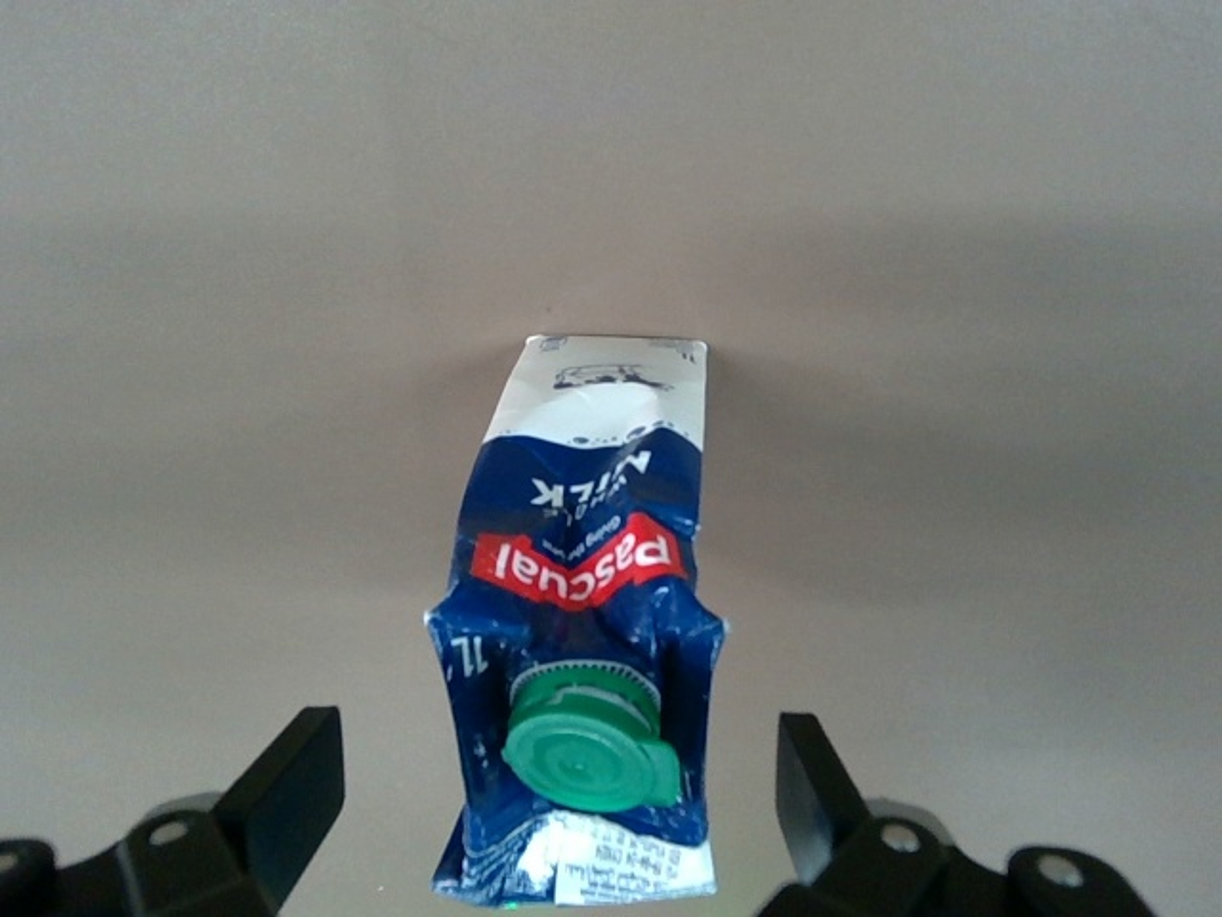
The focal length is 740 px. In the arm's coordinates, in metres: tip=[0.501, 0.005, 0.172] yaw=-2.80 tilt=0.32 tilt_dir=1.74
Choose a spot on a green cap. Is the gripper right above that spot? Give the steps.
Green cap: pixel (583, 746)
Spot straight below the gripper: (566, 730)
Gap right in the picture ≈ 0.006 m
Gap up in the picture ≈ 0.016 m, after correcting for the viewing angle (in raw pixels, the point is below the landing spot)
Picture right, in the arm's axes = (cos(yaw), sin(yaw)) = (cos(-2.80), sin(-2.80)) = (-0.942, -0.335)
Picture up, in the arm's axes = (-sin(yaw), cos(yaw)) = (0.335, -0.942)
Move = gap right * picture right + gap up * picture up = 0.006 * (-0.942, -0.335) + 0.016 * (0.335, -0.942) = (0.000, -0.017) m
Target = tip + move = (0.501, 0.005) + (0.000, -0.017) = (0.501, -0.012) m
Length of the move = sqrt(0.000^2 + (-0.017)^2) = 0.017 m
Lined up (within 0.02 m)? 0.017 < 0.02, so yes
